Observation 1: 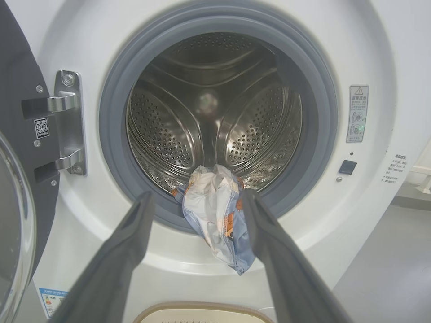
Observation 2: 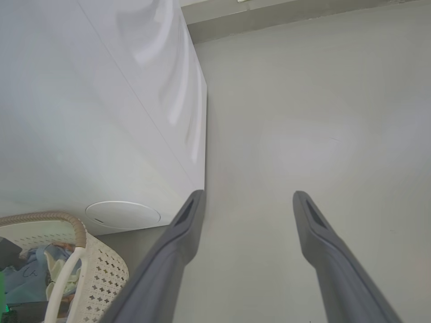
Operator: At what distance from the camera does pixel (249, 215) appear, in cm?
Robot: The depth is 39.9 centimetres.
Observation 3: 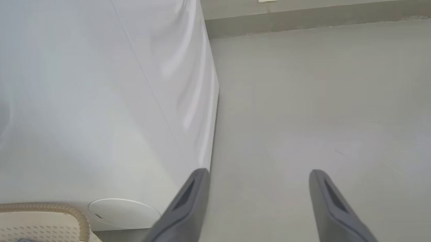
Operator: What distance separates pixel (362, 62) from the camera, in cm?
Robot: It's roughly 62.4 centimetres from the lens.
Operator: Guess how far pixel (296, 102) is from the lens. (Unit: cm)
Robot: Approximately 57.9 centimetres.
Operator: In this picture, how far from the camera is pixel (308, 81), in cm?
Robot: Depth: 62.2 centimetres.
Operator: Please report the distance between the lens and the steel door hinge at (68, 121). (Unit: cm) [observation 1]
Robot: The steel door hinge at (68, 121) sits about 25.1 centimetres away.
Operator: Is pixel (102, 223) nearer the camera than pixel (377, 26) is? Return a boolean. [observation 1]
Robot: false
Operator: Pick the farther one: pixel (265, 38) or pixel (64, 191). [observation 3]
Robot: The farther one is pixel (265, 38).
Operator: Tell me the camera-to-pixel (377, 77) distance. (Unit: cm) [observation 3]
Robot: 57.1 centimetres or so.
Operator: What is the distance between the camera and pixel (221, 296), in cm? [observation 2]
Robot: I'd estimate 33.9 centimetres.
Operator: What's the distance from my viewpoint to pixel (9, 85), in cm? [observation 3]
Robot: Roughly 23.0 centimetres.
